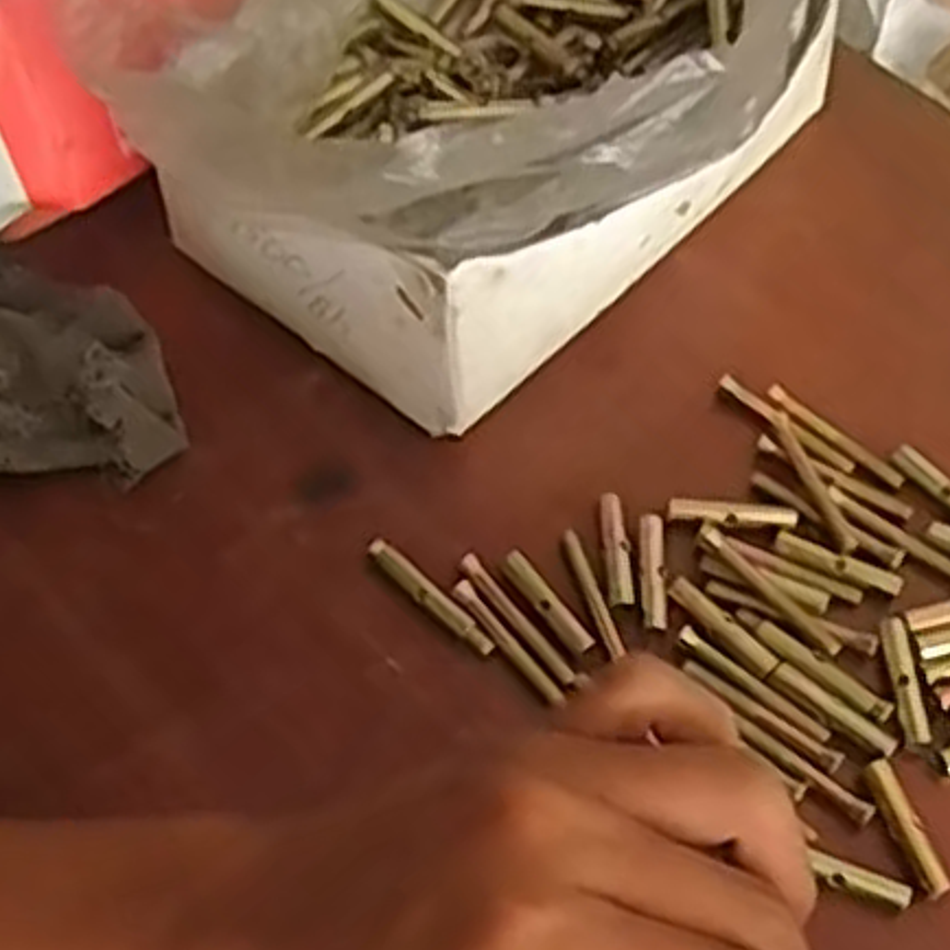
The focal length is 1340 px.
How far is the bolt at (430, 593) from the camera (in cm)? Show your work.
Endpoints: (368, 543), (493, 654)
Physical span ≈ 4.7 cm
Span in the image = sqrt((493 - 368)^2 + (654 - 543)^2) = 167 px
Distance from the camera = focal length * physical span / span in the image = 1340 * 4.7 / 167 = 37.7 cm
